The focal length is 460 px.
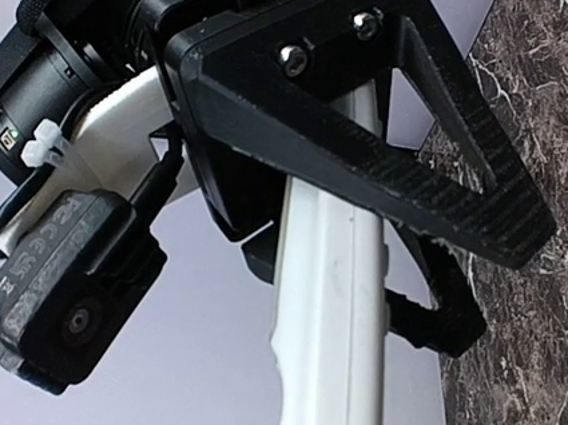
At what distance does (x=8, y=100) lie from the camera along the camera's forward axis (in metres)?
0.166

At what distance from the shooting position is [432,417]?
63.1 centimetres

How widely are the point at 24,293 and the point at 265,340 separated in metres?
0.623

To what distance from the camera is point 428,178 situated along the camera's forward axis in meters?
0.088

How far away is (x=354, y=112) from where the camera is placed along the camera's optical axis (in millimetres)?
112

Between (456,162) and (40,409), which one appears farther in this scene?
(456,162)

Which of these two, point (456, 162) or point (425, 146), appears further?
point (425, 146)

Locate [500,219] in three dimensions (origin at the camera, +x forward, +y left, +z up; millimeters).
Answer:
(86, -44, -1)

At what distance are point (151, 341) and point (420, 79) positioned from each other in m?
0.653

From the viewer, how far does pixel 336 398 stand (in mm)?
69

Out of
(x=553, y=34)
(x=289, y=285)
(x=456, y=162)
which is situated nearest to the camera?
(x=289, y=285)

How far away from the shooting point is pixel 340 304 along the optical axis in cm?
7.9

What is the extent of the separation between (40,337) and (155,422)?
0.575 meters

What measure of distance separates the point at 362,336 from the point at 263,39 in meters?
0.065

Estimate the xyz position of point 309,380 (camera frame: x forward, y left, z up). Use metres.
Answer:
(0.071, -0.004, -0.027)

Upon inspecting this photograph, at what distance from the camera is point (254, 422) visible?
616 millimetres

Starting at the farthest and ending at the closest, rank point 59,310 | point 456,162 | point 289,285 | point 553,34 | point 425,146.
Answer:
point 425,146 > point 456,162 > point 553,34 > point 59,310 > point 289,285

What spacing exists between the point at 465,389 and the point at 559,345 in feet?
0.681

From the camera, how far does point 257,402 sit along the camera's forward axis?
63.5 cm

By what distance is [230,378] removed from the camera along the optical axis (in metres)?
0.653

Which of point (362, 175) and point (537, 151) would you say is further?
point (537, 151)

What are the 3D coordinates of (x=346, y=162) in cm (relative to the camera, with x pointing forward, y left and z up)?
(8.8, -1.2, 1.0)

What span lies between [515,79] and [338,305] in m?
0.566
